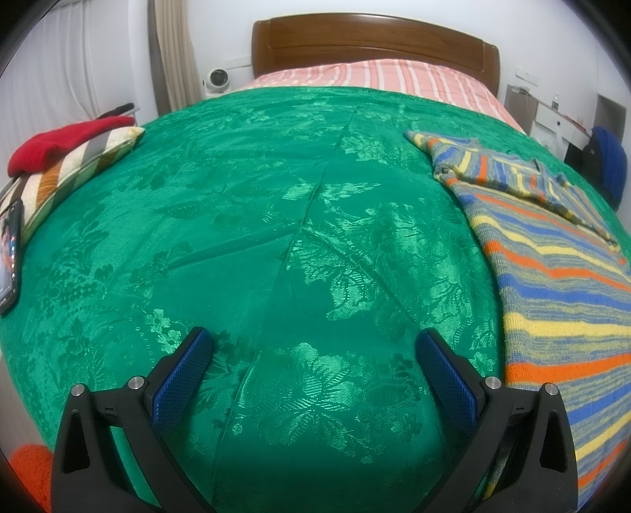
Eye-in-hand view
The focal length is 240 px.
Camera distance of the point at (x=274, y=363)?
~10.1 cm

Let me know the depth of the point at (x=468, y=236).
~15.5 cm

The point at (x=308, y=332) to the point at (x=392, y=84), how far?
~141.6 cm

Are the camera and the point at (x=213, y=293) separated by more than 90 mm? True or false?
True

